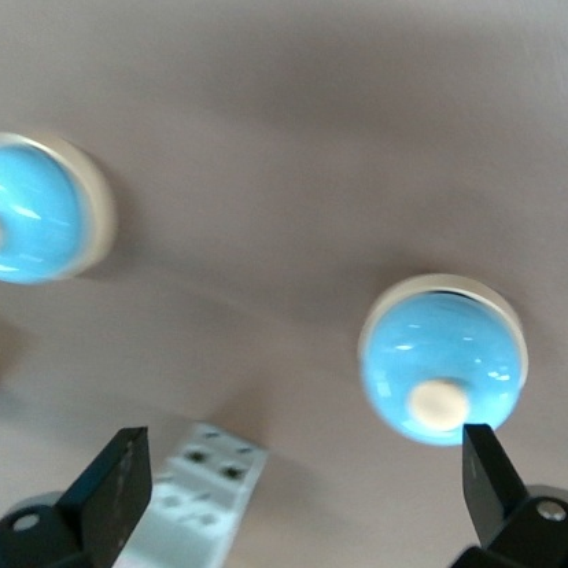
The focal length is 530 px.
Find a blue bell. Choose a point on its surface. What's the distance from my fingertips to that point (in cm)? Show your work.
Where the fingertips would meet: at (305, 434), depth ≈ 16.4 cm
Blue bell: at (443, 356), depth ≈ 18.4 cm
Forward = object depth - fingertip depth = 18.4 - 16.4 = 2.0 cm
Right of the fingertips ≈ 4.7 cm
Down from the fingertips ≈ -2.0 cm
Total distance = √(forward² + right² + down²) = √(2.0² + 4.7² + (-2.0)²) = 5.5 cm
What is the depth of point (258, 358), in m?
0.24
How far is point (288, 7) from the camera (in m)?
0.19
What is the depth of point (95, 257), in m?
0.24
